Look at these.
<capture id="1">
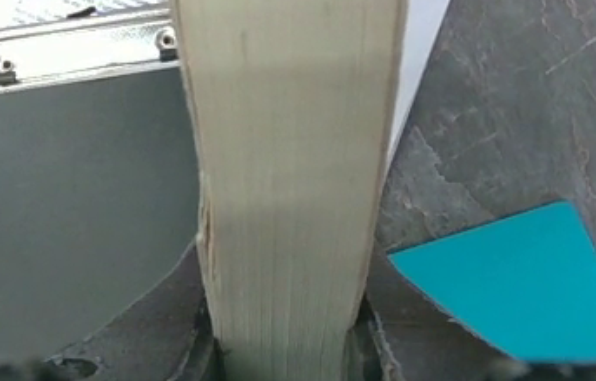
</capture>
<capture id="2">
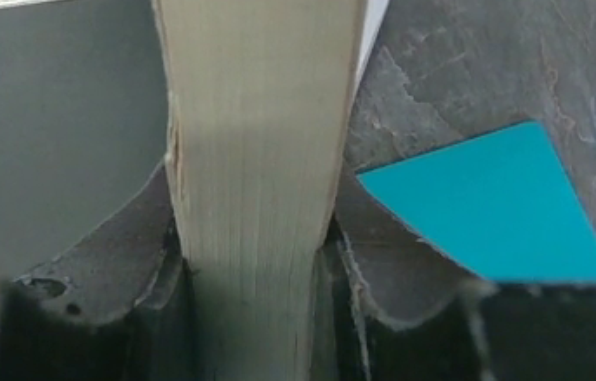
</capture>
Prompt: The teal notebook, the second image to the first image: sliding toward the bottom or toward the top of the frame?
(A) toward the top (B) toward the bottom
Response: B

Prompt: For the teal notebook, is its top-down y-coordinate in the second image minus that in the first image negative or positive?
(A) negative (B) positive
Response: A

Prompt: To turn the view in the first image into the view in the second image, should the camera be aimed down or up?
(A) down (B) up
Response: A

